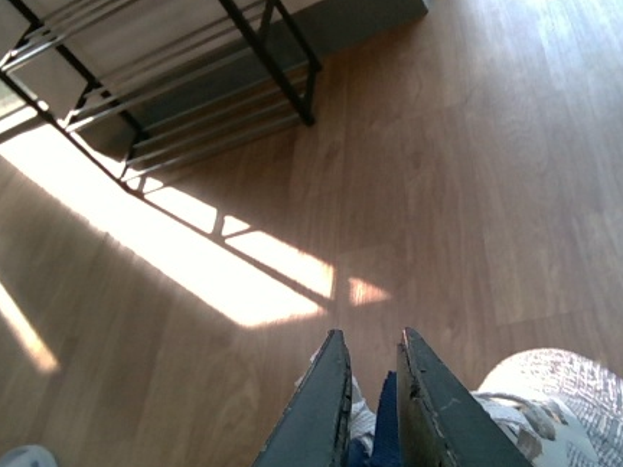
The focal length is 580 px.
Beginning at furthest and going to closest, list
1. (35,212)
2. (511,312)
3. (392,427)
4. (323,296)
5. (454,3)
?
(35,212)
(454,3)
(323,296)
(511,312)
(392,427)

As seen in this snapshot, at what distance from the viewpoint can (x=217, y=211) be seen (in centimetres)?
106.9

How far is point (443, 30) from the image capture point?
1.091 meters

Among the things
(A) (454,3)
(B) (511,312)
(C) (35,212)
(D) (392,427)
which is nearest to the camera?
(D) (392,427)

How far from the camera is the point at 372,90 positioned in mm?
1082

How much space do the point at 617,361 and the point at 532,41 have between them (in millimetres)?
587

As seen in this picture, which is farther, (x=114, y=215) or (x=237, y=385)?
(x=114, y=215)

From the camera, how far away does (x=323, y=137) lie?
105.7 centimetres

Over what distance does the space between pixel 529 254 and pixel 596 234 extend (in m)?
0.079

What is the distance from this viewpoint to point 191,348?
34.88 inches

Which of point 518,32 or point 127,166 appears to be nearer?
point 518,32

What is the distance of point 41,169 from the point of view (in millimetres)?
1593

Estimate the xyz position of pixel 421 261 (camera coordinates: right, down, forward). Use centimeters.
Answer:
(14.8, 3.7, 76.8)

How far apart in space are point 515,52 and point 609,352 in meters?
0.561

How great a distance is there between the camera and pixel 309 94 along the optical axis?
1.147m

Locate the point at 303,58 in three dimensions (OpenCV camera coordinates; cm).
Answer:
(-1.7, -37.9, 123.0)

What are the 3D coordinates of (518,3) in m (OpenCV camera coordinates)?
(0.382, -0.425, 1.030)

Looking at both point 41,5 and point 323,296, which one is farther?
point 41,5

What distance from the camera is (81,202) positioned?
1.353 m

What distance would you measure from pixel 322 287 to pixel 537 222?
1.001 ft

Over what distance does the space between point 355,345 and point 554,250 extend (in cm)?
27.2

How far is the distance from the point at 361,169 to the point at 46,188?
94.5cm

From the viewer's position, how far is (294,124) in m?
1.137
